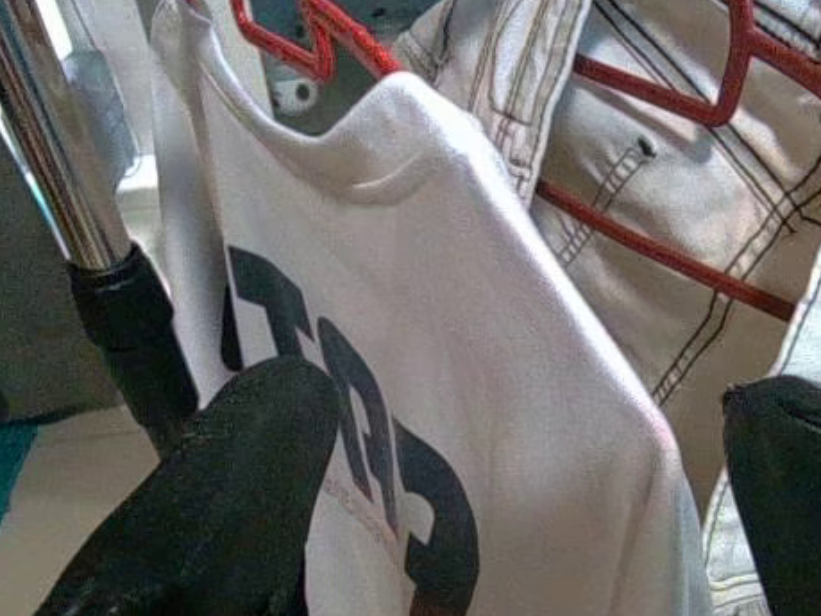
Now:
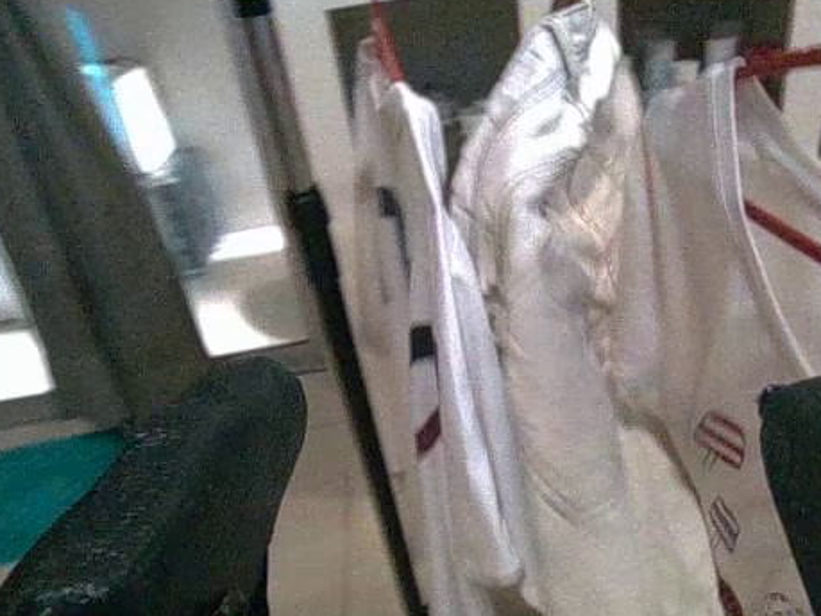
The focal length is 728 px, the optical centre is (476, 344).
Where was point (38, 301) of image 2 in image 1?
out of view
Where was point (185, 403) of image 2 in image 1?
on the gripper
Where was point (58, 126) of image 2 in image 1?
out of view
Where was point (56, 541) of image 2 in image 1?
on the gripper
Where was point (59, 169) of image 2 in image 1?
out of view
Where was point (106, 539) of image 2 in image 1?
on the gripper
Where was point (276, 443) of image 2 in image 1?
on the gripper
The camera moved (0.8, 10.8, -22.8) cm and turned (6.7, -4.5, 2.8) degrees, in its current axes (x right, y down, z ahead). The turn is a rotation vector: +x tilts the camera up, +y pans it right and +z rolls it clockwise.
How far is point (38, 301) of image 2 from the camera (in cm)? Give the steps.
In image 1: out of view, so can't triangulate
Estimated depth ≈ 114.8 cm
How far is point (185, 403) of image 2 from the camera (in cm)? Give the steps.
In image 1: it moves with the camera, so can't triangulate
Estimated depth ≈ 8.1 cm
